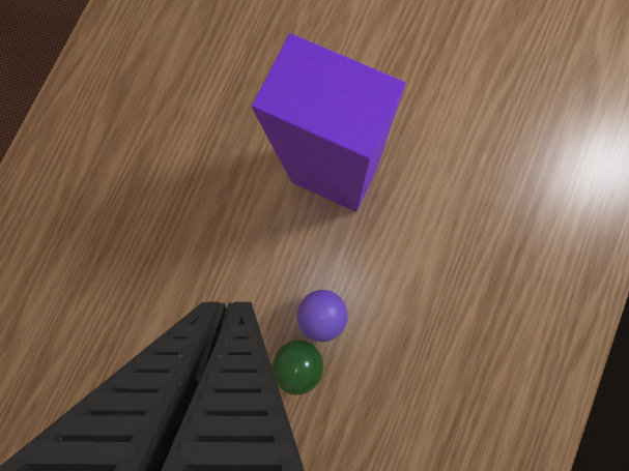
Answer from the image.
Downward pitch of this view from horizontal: 83°
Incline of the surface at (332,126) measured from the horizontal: 0°
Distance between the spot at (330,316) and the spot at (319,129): 218 mm
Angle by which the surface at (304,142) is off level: 90°
